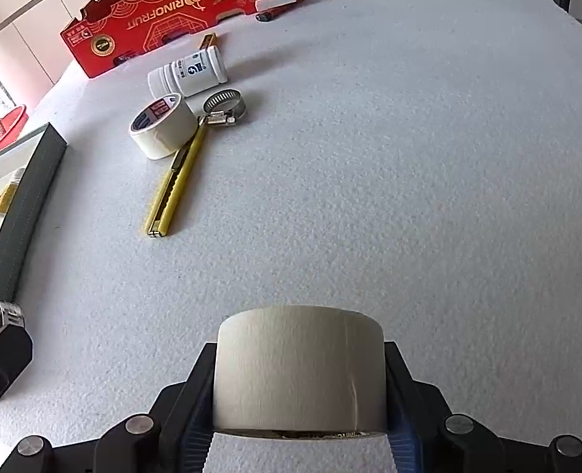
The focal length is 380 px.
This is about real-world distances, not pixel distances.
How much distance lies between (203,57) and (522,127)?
0.269 meters

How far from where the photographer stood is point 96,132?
35.7 centimetres

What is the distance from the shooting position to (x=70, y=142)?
36.6cm

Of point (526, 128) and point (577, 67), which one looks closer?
point (526, 128)

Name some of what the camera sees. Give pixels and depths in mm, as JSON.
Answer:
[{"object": "tape roll", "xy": [300, 375], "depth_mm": 81}]

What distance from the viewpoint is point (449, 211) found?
0.673ft

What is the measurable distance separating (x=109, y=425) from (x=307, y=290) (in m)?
0.138

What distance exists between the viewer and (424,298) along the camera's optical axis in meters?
0.181

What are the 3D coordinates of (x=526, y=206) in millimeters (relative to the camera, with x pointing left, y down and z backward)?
(-139, -19, -194)

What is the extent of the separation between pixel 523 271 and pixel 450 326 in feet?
0.172

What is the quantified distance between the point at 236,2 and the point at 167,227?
336 millimetres

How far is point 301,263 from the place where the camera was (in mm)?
210

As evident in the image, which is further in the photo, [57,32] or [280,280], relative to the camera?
[57,32]

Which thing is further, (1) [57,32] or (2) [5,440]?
(1) [57,32]

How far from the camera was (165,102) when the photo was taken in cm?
29.6

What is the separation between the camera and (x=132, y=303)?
0.223m

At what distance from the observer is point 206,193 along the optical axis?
10.19 inches

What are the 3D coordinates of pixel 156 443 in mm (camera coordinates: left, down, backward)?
(30, 45, -71)
